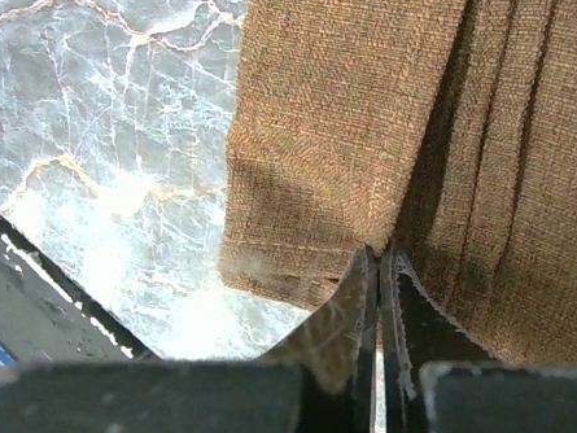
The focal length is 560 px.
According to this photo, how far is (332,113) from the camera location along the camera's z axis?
0.144m

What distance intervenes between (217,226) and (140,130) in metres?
0.046

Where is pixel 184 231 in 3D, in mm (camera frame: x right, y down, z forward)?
(-35, 5, 207)

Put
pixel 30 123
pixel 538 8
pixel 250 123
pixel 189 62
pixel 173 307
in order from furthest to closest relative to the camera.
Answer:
1. pixel 30 123
2. pixel 173 307
3. pixel 189 62
4. pixel 250 123
5. pixel 538 8

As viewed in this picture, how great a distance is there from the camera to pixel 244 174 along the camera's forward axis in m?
0.164

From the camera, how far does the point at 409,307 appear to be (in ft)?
0.325

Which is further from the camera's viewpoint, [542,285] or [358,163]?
[358,163]

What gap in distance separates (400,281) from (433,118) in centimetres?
4.3

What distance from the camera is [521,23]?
0.371 feet

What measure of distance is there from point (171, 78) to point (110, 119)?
3.7cm

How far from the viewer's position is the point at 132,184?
0.719 ft

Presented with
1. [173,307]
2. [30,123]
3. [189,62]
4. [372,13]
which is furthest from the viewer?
[30,123]

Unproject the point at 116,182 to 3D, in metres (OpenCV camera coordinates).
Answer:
(-0.063, -0.013, 0.225)

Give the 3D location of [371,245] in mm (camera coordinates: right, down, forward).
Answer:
(22, 7, 143)

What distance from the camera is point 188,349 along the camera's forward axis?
0.718ft

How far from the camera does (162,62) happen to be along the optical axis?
0.645 feet

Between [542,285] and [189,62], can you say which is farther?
[189,62]

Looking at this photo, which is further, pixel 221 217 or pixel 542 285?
pixel 221 217

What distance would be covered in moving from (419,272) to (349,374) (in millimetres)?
74

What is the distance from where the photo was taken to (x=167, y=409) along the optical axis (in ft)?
0.115

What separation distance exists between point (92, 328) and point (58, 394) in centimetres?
23.0

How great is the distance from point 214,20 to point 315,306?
0.094 m

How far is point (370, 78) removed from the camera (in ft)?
0.448
